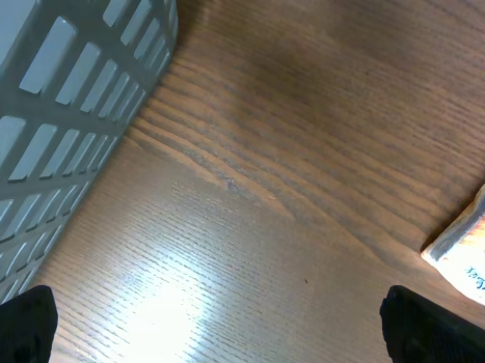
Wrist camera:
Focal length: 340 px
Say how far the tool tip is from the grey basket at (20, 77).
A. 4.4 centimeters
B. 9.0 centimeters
B. 9.0 centimeters

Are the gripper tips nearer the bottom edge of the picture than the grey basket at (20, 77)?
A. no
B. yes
B. yes

